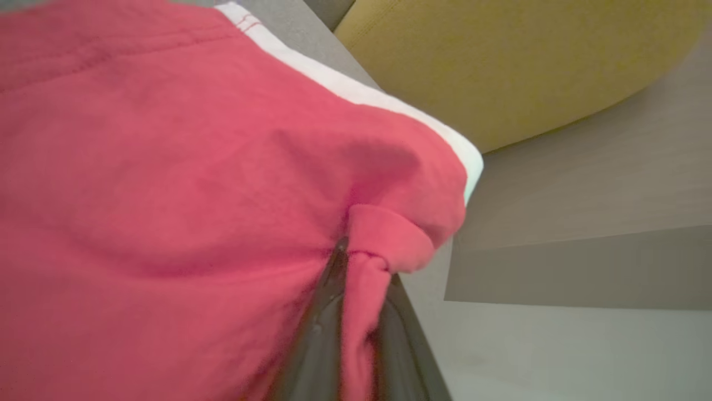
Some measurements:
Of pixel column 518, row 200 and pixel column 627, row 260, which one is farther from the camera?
pixel column 518, row 200

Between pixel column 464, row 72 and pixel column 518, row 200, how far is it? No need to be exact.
around 202 millimetres

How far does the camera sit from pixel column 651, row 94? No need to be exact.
around 342 millimetres

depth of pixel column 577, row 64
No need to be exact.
around 308 millimetres

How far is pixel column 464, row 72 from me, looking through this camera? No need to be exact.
around 354 millimetres

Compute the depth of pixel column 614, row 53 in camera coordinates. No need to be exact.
around 290 millimetres

